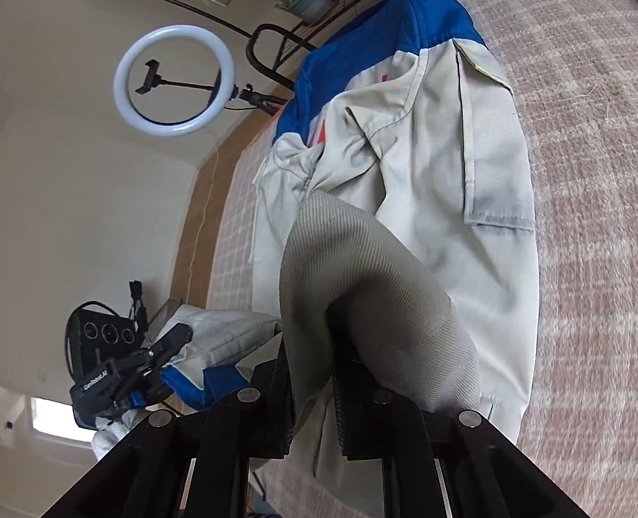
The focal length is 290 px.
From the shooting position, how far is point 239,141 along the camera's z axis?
5.802 feet

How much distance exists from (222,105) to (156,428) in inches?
23.46

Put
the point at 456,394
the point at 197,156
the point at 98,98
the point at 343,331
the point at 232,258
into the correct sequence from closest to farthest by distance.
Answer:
1. the point at 456,394
2. the point at 343,331
3. the point at 232,258
4. the point at 98,98
5. the point at 197,156

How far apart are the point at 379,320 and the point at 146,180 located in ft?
9.24

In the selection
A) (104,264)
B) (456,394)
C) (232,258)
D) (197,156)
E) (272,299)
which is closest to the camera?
(456,394)

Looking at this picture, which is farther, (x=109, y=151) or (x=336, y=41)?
(x=109, y=151)

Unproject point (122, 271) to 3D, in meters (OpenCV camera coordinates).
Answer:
(-1.682, 0.099, 2.085)

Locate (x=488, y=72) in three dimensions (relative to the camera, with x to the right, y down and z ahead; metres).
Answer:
(0.134, -0.147, 0.164)

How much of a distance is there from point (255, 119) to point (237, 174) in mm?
1216

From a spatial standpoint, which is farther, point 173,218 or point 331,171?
point 173,218

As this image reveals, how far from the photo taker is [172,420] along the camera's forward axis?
0.07 metres

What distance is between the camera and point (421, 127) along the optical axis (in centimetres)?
20.9

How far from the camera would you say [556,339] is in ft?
0.35

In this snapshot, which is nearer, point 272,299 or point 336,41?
point 272,299

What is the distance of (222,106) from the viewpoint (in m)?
0.51

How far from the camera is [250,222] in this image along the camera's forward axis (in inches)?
18.73

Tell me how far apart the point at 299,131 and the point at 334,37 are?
19.5 cm

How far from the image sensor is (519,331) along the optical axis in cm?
12.6

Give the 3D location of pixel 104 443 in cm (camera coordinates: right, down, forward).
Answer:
(-20.7, 17.8, 17.8)

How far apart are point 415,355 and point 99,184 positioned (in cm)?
282.6

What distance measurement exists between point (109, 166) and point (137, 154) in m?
0.30

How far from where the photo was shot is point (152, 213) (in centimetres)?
230.0

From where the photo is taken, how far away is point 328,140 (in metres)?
0.22
